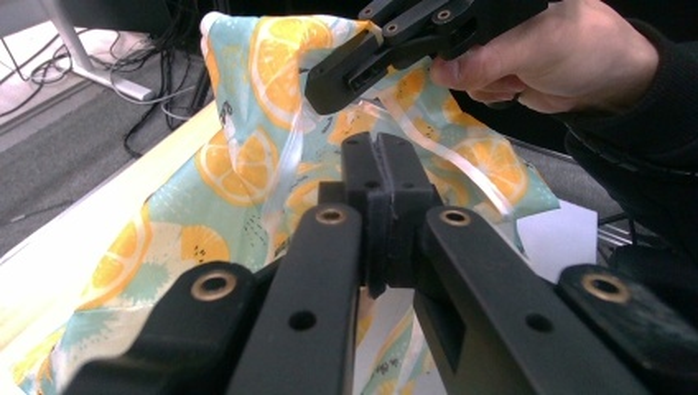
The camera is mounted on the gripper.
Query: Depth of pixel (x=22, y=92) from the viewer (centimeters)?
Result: ~148.0 centimeters.
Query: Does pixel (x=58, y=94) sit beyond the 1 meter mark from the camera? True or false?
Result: True.
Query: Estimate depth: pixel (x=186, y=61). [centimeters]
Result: ~175.4 centimeters.
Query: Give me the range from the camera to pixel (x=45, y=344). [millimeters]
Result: ~301 millimeters.
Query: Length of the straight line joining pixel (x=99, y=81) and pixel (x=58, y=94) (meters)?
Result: ~0.163 meters.
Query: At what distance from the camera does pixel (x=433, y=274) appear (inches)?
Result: ~3.2 inches.
